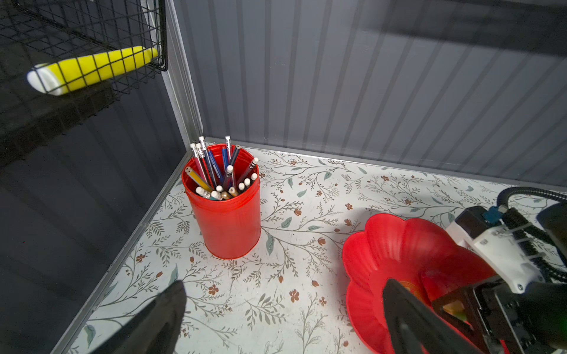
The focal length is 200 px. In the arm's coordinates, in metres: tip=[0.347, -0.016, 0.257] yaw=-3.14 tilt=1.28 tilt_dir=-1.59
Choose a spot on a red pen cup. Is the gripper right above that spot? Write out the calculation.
Red pen cup: pixel (227, 214)
Where the gripper would land: below the image
Gap right in the image ≈ -0.063 m
Gap up in the image ≈ 0.120 m
Image right, in the arm's axes = (cos(yaw), sin(yaw)) = (cos(-3.14), sin(-3.14)) = (-1.000, -0.002)
Image up, in the arm's axes = (-sin(yaw), cos(yaw)) = (0.002, -1.000)
Move = gap right × image right + gap up × image up = -0.063 × (-1.000, -0.002) + 0.120 × (0.002, -1.000) = (0.063, -0.120) m
New position = tip + move = (0.347, -0.016) + (0.063, -0.120) = (0.410, -0.136) m
Length of the move = √(0.063² + (-0.120)²) = 0.136 m
Lined up (within 0.02 m)? 0.136 ≥ 0.02, so no
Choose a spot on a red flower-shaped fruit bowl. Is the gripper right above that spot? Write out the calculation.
Red flower-shaped fruit bowl: pixel (383, 244)
Where the gripper would land: below the image
Gap right in the image ≈ 0.200 m
Gap up in the image ≈ 0.149 m
Image right, in the arm's axes = (cos(yaw), sin(yaw)) = (cos(-3.14), sin(-3.14)) = (-1.000, -0.002)
Image up, in the arm's axes = (-sin(yaw), cos(yaw)) = (0.002, -1.000)
Move = gap right × image right + gap up × image up = 0.200 × (-1.000, -0.002) + 0.149 × (0.002, -1.000) = (-0.200, -0.149) m
New position = tip + move = (0.347, -0.016) + (-0.200, -0.149) = (0.147, -0.165) m
Length of the move = √((-0.200)² + (-0.149)²) = 0.249 m
Lined up (within 0.02 m)? 0.249 ≥ 0.02, so no
